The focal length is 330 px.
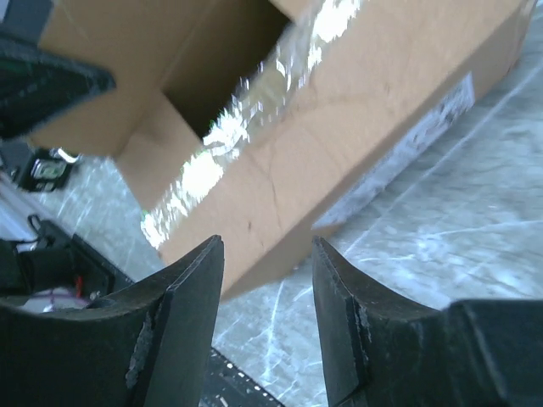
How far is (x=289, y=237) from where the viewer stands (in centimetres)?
21.4

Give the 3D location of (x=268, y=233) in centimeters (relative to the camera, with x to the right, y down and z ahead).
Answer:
(-0.6, 2.0, 20.9)

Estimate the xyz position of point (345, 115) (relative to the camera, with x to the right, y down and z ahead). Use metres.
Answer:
(0.037, -0.047, 0.180)

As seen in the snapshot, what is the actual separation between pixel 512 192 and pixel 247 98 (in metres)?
0.194

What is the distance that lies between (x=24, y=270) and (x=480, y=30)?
1.775ft

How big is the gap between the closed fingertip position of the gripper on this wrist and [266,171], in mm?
69

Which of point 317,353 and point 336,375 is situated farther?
point 317,353

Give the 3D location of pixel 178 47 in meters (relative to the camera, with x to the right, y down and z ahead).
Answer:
(-0.074, -0.115, 0.248)

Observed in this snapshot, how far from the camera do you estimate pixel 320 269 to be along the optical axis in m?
0.116

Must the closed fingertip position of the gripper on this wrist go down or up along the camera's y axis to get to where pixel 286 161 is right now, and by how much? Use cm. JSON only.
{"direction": "up", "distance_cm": 4.2}

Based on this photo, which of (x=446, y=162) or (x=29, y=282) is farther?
(x=29, y=282)

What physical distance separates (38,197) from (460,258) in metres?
0.639

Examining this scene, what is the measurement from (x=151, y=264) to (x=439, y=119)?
1.201ft

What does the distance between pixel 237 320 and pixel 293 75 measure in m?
0.264

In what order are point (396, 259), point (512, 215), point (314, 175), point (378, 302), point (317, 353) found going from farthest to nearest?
point (317, 353) → point (396, 259) → point (512, 215) → point (314, 175) → point (378, 302)

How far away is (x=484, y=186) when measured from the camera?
0.786 ft

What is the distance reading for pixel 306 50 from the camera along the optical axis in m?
0.189

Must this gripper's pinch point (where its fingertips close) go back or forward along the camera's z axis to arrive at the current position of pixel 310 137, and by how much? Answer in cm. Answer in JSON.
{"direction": "forward", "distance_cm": 4.2}

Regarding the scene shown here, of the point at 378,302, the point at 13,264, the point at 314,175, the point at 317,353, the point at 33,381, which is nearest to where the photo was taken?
the point at 33,381

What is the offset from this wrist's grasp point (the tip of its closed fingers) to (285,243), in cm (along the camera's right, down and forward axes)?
(1.0, 0.9, 7.0)

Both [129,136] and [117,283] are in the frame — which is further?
[117,283]

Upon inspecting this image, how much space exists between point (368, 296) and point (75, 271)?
52.7 centimetres

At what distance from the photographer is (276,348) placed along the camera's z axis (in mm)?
332

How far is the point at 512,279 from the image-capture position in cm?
23.2

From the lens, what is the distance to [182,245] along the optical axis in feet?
0.792

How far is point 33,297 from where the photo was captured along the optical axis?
48.4cm

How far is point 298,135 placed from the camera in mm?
195
